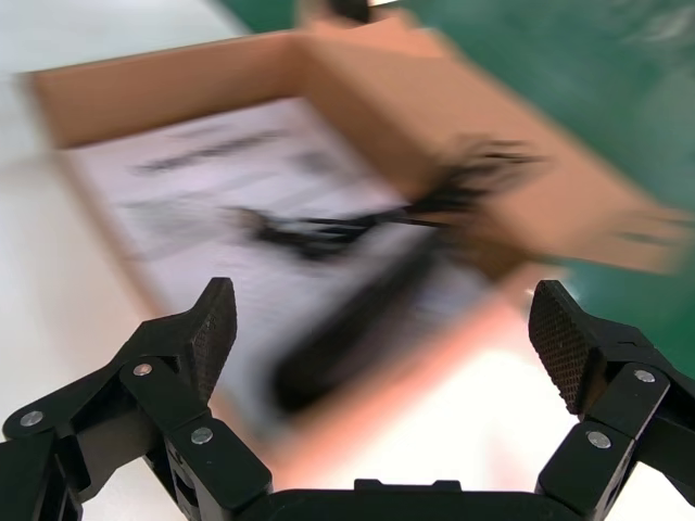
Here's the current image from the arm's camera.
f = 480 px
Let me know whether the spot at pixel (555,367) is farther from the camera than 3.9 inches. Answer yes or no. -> Yes
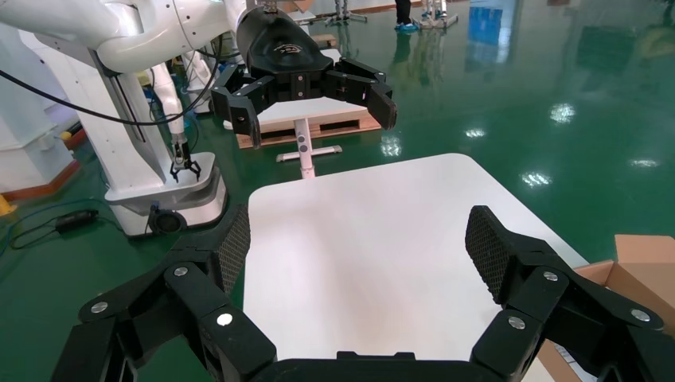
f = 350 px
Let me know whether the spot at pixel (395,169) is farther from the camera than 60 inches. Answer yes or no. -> No
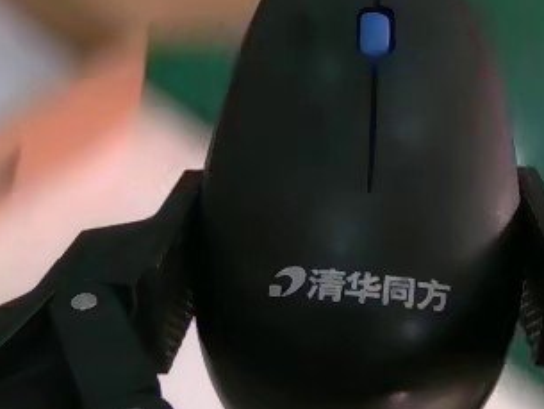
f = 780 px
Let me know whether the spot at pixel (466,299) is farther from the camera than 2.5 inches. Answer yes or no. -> Yes
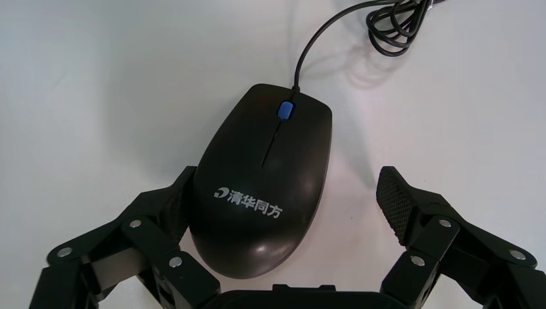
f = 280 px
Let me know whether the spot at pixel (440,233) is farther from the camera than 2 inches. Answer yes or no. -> Yes
